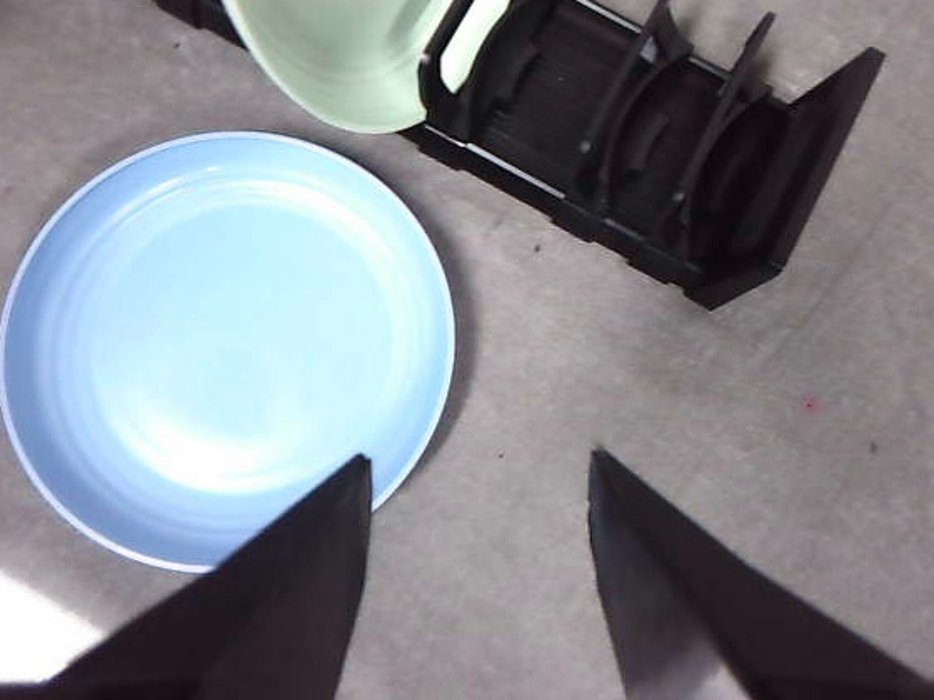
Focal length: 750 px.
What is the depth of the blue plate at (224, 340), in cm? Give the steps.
True span ~ 20.3 cm
Opposite edges: (5, 422), (440, 264)
Span in the image = sqrt((440 - 5)**2 + (422 - 264)**2) = 463 px
Distance from the camera = focal length * true span / span in the image = 750 * 20.3 / 463 = 32.9 cm
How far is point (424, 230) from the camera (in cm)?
38.7
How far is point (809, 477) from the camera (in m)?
0.373
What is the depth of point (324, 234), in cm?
37.5
